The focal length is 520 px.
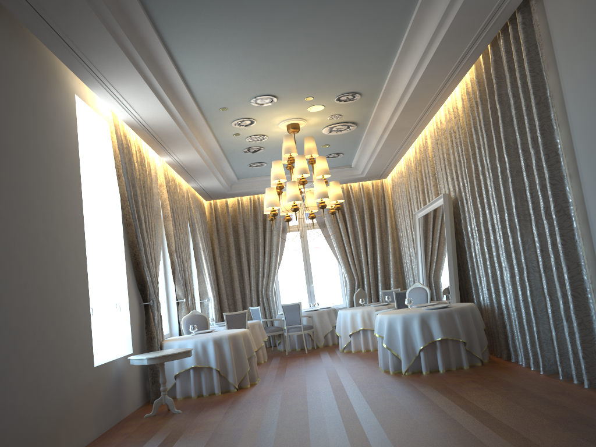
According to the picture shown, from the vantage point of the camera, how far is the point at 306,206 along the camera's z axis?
31.4ft

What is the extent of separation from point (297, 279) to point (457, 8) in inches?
624

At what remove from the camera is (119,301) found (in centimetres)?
736

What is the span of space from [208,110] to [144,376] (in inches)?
165

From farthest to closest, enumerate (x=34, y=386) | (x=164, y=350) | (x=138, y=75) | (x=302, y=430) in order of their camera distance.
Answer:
(x=164, y=350), (x=138, y=75), (x=302, y=430), (x=34, y=386)

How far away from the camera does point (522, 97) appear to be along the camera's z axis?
5.91m

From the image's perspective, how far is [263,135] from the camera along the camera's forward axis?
9.76m

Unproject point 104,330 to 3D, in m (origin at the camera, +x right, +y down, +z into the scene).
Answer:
(-2.74, 1.52, 7.31)

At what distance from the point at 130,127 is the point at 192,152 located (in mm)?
1795

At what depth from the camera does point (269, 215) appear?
9165 mm

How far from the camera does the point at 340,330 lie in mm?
10790

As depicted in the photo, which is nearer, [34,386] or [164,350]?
[34,386]

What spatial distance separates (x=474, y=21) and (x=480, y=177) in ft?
7.97

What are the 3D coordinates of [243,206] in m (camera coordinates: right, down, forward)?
(-1.50, -0.46, 14.18)

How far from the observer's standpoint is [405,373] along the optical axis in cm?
721

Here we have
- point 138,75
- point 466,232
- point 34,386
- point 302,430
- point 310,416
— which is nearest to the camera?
point 34,386

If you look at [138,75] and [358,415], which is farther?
[138,75]

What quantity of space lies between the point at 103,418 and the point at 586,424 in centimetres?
498

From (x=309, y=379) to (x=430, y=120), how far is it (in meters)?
4.98

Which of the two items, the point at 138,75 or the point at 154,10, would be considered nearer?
the point at 154,10

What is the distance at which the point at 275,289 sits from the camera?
13928 millimetres

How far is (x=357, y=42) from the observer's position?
651 centimetres

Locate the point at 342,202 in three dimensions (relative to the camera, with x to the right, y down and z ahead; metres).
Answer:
(1.23, -0.57, 14.21)
